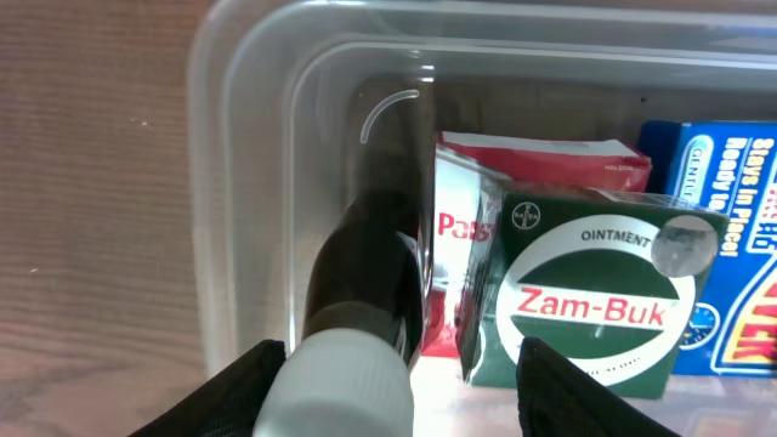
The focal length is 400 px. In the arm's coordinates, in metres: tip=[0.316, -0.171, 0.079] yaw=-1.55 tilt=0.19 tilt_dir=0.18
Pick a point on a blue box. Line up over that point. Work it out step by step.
Blue box: at (713, 157)
Spot straight below the gripper: (395, 242)
Error right in the picture ≈ 0.107 m
Error up in the picture ≈ 0.045 m
Picture right, in the arm's axes = (cos(yaw), sin(yaw)) = (cos(-1.55), sin(-1.55)) = (0.021, -1.000)
Picture up, in the arm's axes = (-sin(yaw), cos(yaw)) = (1.000, 0.021)
Move = error right * picture right + error up * picture up = 0.107 * (0.021, -1.000) + 0.045 * (1.000, 0.021) = (0.047, -0.106) m
Target = tip + move = (0.316, -0.171) + (0.047, -0.106) = (0.363, -0.277) m
Distance to move = sqrt(0.047^2 + (-0.106)^2) = 0.116 m
Lined up before the move (within 0.02 m)? 0.116 >= 0.02, so no
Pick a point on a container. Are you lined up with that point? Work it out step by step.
Container: at (514, 71)
Spot straight below the gripper: (395, 242)
Error right in the picture ≈ 0.046 m
Error up in the picture ≈ 0.074 m
Picture right, in the arm's axes = (cos(yaw), sin(yaw)) = (cos(-1.55), sin(-1.55)) = (0.021, -1.000)
Picture up, in the arm's axes = (-sin(yaw), cos(yaw)) = (1.000, 0.021)
Move = error right * picture right + error up * picture up = 0.046 * (0.021, -1.000) + 0.074 * (1.000, 0.021) = (0.075, -0.044) m
Target = tip + move = (0.316, -0.171) + (0.075, -0.044) = (0.391, -0.215) m
Distance to move = sqrt(0.075^2 + (-0.044)^2) = 0.087 m
Lined up (within 0.02 m)? 0.087 >= 0.02, so no
